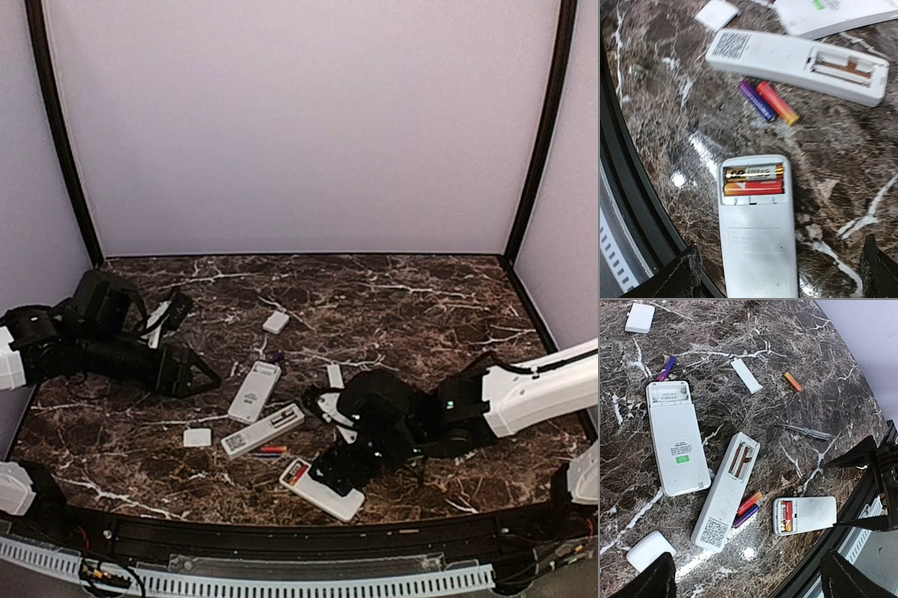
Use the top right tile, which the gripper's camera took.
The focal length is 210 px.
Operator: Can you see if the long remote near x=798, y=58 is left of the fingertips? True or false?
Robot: false
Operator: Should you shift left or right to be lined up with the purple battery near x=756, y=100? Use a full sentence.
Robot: From the hand's current position, the purple battery near x=756, y=100 is to the left.
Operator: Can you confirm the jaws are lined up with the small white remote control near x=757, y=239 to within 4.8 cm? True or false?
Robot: true
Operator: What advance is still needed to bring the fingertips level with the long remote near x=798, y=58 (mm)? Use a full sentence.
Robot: Projected onto the approach axis, the distance from the fingertips to the long remote near x=798, y=58 comes to 103 mm.
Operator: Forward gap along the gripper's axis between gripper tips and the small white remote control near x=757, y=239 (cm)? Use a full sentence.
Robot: Along where the gripper points, the separation between its tips and the small white remote control near x=757, y=239 is 3.4 cm.
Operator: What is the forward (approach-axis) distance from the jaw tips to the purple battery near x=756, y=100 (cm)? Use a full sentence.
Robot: To be level with the purple battery near x=756, y=100, the gripper must still advance 10.0 cm.
